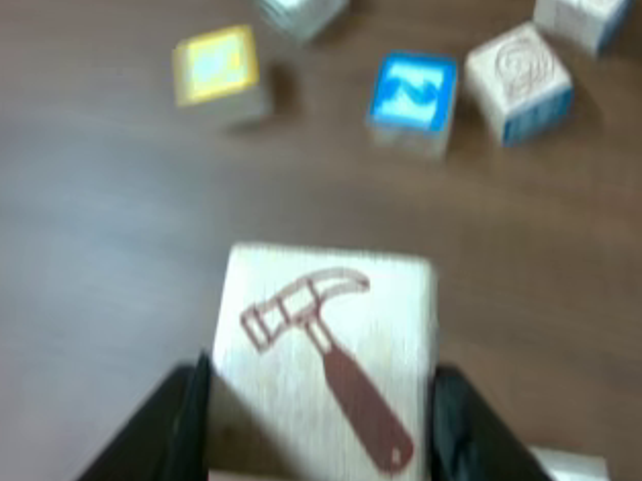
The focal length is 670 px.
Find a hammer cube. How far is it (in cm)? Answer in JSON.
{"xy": [322, 351], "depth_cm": 8.9}
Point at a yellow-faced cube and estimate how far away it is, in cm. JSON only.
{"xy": [223, 93], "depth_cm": 27.9}
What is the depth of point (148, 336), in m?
0.277
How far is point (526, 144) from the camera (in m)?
0.278
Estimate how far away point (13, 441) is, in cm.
27.2
